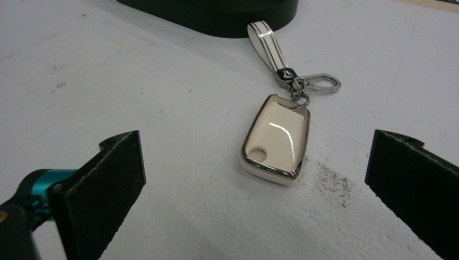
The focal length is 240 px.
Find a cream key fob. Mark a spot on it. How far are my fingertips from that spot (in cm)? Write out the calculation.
Where the fingertips would meet: pixel (247, 143), depth ≈ 11.2 cm
Cream key fob: pixel (273, 151), depth ≈ 15.9 cm
Ahead = object depth − fingertip depth = 15.9 − 11.2 = 4.7 cm
Right of the fingertips ≈ 2.1 cm
Down from the fingertips ≈ 0.8 cm
Straight-line distance = √(ahead² + right² + down²) = √(4.7² + 2.1² + 0.8²) = 5.2 cm
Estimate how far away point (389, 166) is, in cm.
8.3
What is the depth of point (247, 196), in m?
0.15
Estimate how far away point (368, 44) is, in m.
0.25
